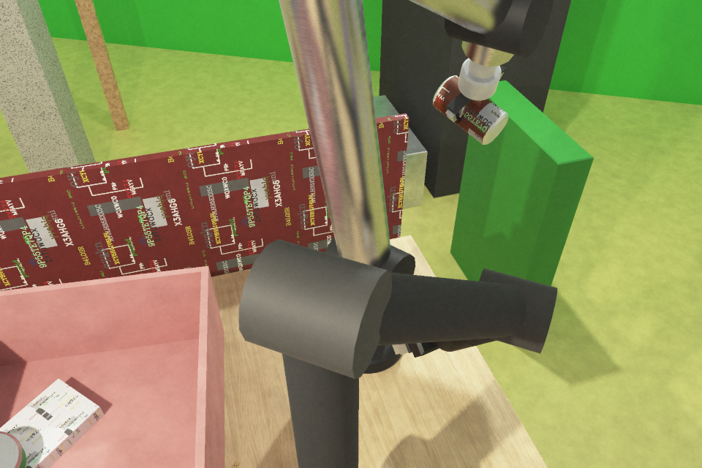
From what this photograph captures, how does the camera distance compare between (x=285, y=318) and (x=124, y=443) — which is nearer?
(x=285, y=318)

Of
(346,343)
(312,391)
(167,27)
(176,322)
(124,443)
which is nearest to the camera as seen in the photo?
(346,343)

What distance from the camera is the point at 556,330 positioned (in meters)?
2.241

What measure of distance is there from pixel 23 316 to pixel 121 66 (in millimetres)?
3582

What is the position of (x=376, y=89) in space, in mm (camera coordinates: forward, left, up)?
(3778, -174, 966)

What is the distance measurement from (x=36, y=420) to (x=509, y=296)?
0.748 meters

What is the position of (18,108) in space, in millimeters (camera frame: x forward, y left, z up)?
(2364, 1391, 525)

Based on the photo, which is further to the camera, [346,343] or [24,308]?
[24,308]

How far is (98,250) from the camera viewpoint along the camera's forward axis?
113.0cm

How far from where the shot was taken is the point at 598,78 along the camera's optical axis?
3656mm

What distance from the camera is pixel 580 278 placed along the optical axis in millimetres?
2453

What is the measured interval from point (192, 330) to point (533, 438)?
4.452 ft

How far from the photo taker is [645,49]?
347.5 cm

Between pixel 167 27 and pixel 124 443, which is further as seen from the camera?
pixel 167 27

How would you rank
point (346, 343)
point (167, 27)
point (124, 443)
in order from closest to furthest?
point (346, 343)
point (124, 443)
point (167, 27)

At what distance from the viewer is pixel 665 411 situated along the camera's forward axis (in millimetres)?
1971

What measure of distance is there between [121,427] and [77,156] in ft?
6.666

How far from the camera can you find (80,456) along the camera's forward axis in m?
0.862

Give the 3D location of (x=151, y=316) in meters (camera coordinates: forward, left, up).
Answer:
(0.973, 0.344, -0.143)

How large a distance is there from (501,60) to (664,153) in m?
2.836

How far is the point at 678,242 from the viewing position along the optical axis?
263.0 centimetres

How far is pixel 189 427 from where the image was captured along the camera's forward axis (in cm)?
89.8

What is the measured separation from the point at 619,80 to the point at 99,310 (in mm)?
3616
